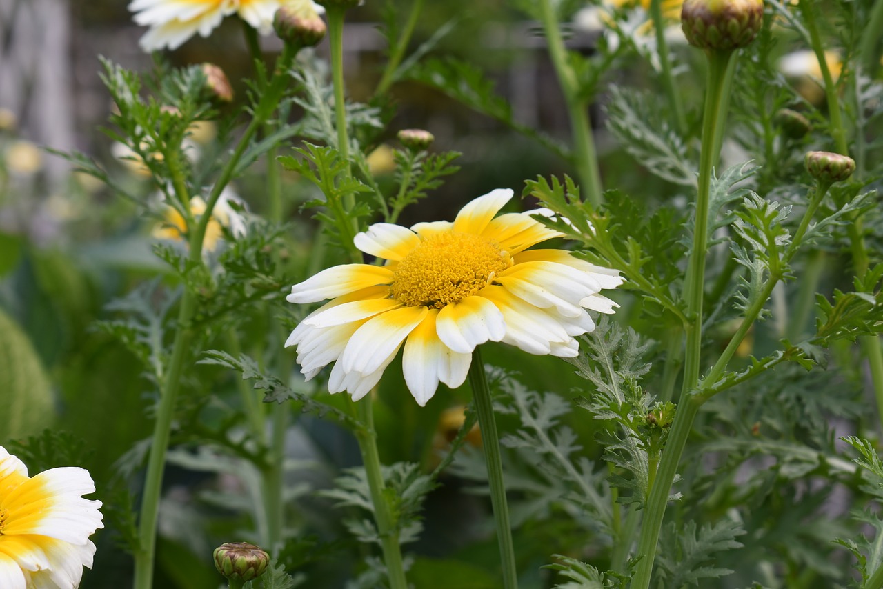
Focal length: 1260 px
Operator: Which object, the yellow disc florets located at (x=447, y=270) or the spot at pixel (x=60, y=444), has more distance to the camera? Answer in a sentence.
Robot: Comparing the yellow disc florets located at (x=447, y=270) with the spot at pixel (x=60, y=444), the object at greater depth is the spot at pixel (x=60, y=444).
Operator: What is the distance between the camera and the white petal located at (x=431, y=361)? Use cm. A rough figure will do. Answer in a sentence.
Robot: The range from the camera to the white petal located at (x=431, y=361) is 21 centimetres.
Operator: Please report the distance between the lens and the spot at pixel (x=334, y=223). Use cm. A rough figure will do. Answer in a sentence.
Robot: Relative to the camera, the spot at pixel (x=334, y=223) sits at a depth of 24 centimetres.
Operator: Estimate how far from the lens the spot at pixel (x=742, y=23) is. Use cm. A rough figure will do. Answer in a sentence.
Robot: The distance from the camera to the spot at pixel (x=742, y=23) is 20 centimetres.
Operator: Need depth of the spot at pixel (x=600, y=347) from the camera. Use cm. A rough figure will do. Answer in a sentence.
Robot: The z-distance from the camera to the spot at pixel (x=600, y=347) is 22 centimetres.
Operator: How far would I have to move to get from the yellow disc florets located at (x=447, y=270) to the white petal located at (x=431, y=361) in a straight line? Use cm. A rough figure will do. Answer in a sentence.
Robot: A straight line from the yellow disc florets located at (x=447, y=270) to the white petal located at (x=431, y=361) would be 2 centimetres long.
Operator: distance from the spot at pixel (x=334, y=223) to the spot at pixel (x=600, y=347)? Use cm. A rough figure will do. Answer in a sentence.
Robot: From the spot at pixel (x=334, y=223) to the spot at pixel (x=600, y=347) it is 6 centimetres.
